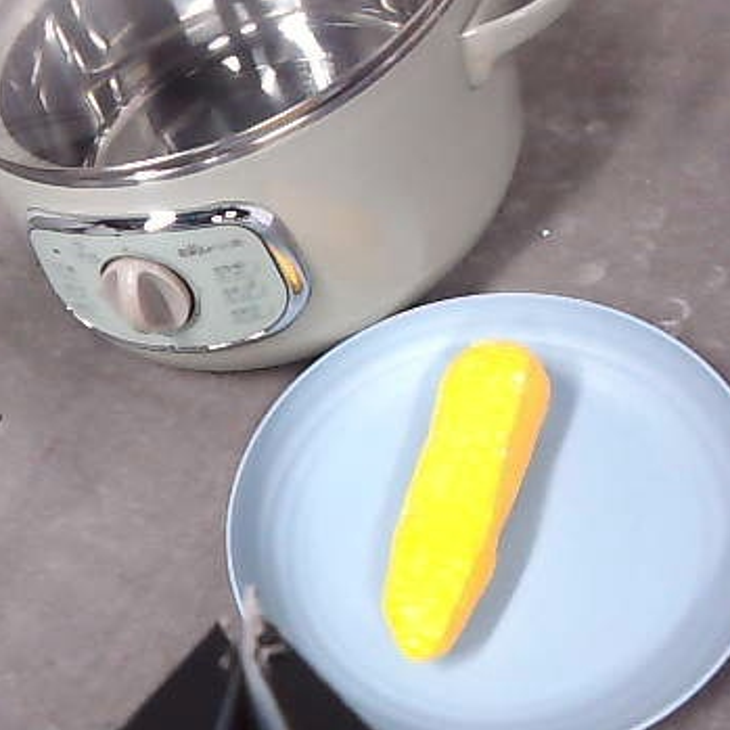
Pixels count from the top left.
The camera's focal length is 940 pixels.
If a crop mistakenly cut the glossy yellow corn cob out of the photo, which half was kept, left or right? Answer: left
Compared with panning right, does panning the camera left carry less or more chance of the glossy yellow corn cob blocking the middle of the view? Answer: less
